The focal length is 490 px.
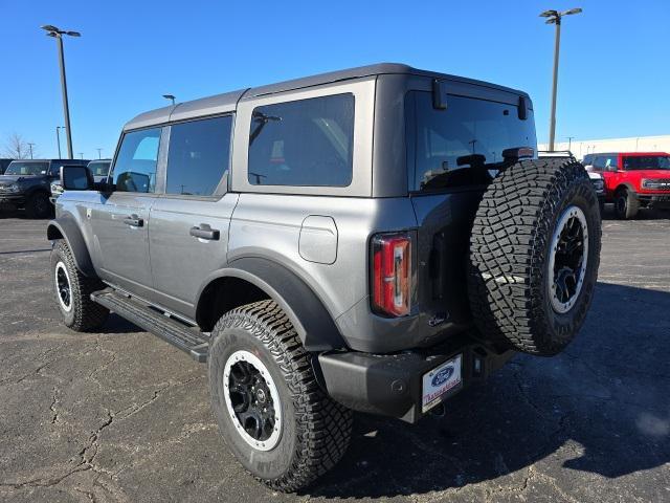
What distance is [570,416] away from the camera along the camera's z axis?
314 centimetres

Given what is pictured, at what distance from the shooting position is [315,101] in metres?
2.44

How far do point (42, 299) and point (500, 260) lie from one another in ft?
19.4

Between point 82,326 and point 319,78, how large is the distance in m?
3.62

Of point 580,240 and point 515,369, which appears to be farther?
point 515,369

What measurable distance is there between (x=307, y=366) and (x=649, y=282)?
6035 mm

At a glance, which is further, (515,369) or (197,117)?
(515,369)

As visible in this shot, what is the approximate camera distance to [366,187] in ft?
7.07

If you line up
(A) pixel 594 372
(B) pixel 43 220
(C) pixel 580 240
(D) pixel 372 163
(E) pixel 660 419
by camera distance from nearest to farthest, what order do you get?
(D) pixel 372 163
(C) pixel 580 240
(E) pixel 660 419
(A) pixel 594 372
(B) pixel 43 220

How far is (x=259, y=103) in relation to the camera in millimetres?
2748

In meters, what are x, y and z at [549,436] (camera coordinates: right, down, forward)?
(1.27, 1.10, 2.92)

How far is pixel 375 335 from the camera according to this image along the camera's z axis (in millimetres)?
2127

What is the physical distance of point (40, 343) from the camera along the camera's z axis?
456 centimetres

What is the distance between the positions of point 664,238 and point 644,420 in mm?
9463

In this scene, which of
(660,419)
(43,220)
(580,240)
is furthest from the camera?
(43,220)

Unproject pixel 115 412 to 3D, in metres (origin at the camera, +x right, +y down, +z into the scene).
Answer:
(-1.46, 1.07, 3.27)

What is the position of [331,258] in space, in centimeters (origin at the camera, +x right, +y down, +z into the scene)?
(-2, 3, 218)

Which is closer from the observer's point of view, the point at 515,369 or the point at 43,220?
the point at 515,369

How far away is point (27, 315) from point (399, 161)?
16.4 ft

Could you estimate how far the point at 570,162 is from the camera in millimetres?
2404

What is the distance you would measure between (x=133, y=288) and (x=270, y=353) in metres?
2.07

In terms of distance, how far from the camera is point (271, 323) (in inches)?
92.8

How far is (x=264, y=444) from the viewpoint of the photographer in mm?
2471
